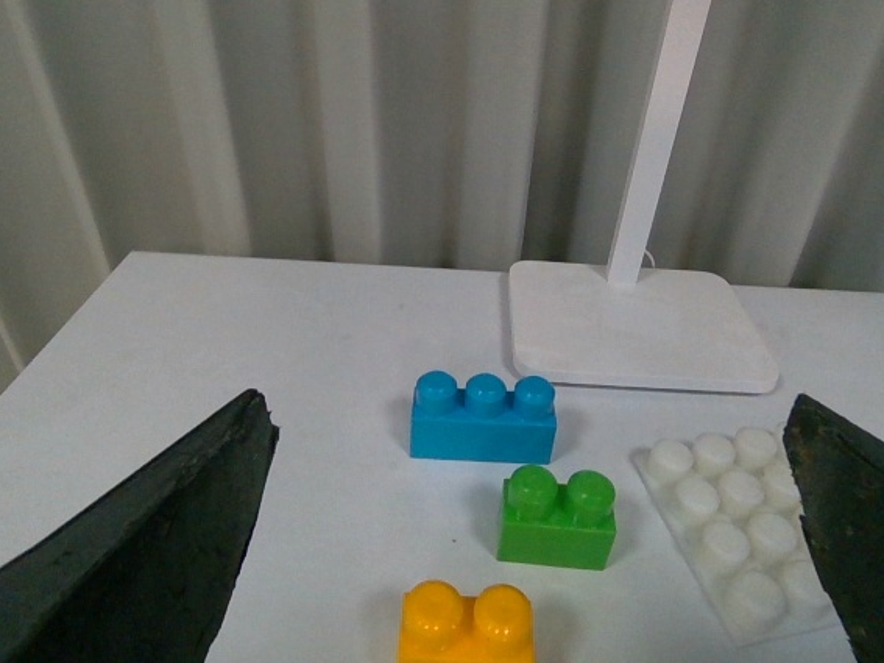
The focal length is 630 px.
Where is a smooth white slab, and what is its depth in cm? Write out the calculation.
Position in the image: (674, 331)
Endpoints: (512, 319), (759, 335)
Size in the image = sqrt((759 - 512)^2 + (335 - 319)^2) = 248 px
Actual size ≈ 22.3 cm
Depth = focal length * actual size / size in the image = 630 * 22.3 / 248 = 56.6 cm
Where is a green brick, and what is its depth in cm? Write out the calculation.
Position in the image: (555, 526)
Endpoints: (500, 511), (615, 522)
Size in the image = sqrt((615 - 500)^2 + (522 - 511)^2) = 116 px
Actual size ≈ 6.5 cm
Depth = focal length * actual size / size in the image = 630 * 6.5 / 116 = 35.3 cm
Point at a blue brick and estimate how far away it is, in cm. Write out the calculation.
Position in the image: (484, 421)
Endpoints: (412, 413), (556, 421)
Size in the image = sqrt((556 - 412)^2 + (421 - 413)^2) = 144 px
Actual size ≈ 9.4 cm
Depth = focal length * actual size / size in the image = 630 * 9.4 / 144 = 41.1 cm
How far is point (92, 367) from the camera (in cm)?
49.7
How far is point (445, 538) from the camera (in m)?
0.378
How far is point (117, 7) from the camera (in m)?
0.559
